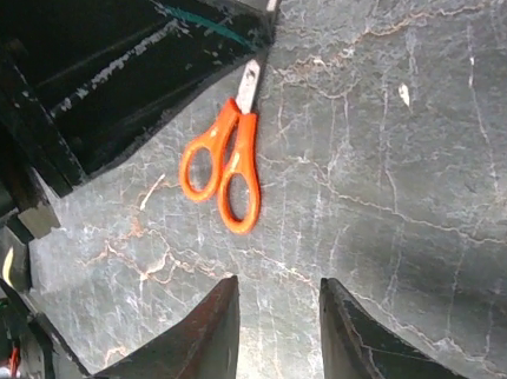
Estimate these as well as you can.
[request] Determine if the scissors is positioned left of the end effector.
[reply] Yes.
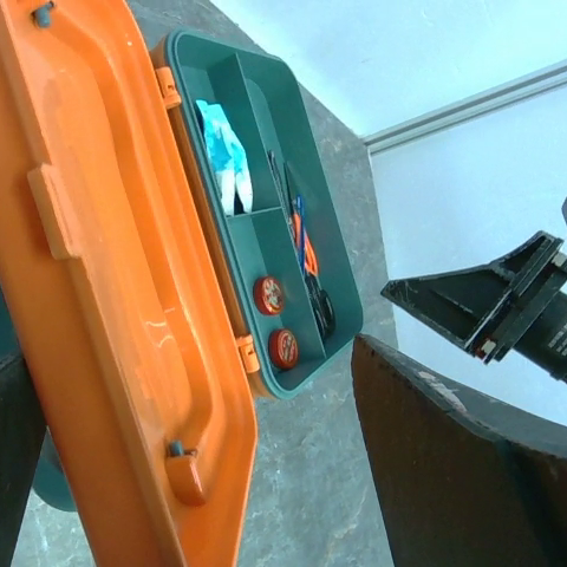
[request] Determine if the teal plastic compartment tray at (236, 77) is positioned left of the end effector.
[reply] No.
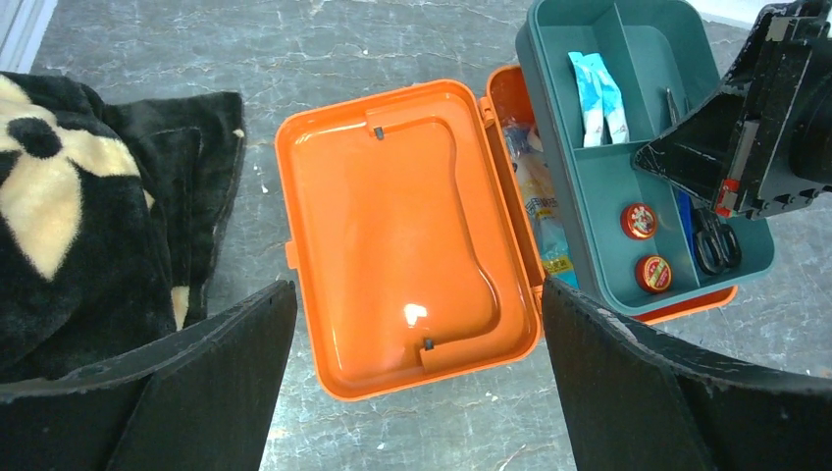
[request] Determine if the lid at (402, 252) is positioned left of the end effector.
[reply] Yes.
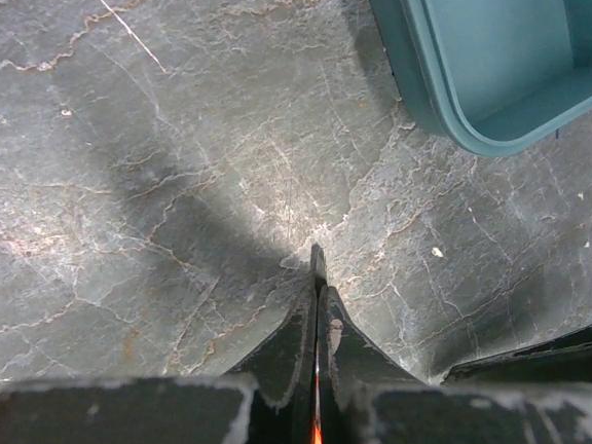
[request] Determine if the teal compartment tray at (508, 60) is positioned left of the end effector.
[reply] No.
